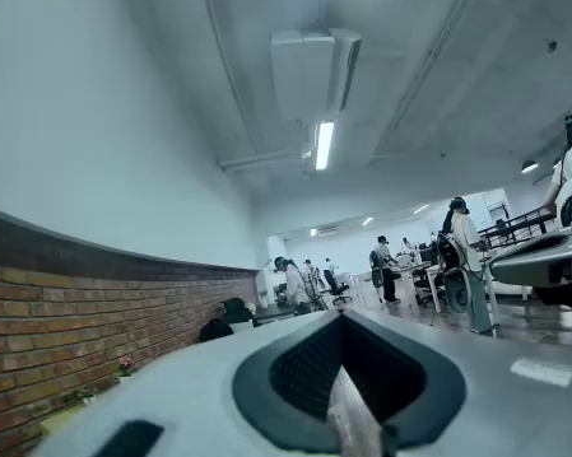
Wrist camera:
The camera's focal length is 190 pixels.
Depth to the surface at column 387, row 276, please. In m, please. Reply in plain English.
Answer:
The range from the camera to the surface at column 387, row 276 is 3.71 m.
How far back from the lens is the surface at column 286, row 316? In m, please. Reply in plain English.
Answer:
Seen from the camera, the surface at column 286, row 316 lies at a depth of 2.29 m.
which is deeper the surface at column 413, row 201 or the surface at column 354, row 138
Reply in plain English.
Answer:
Between the surface at column 354, row 138 and the surface at column 413, row 201, the one that lies farther from the camera is the surface at column 413, row 201.
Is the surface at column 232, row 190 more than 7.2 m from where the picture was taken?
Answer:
nope
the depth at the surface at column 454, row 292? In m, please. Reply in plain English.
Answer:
The distance from the camera to the surface at column 454, row 292 is 1.49 m.
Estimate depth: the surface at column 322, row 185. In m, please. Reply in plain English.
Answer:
By my estimate, the surface at column 322, row 185 is 4.19 m from the camera.
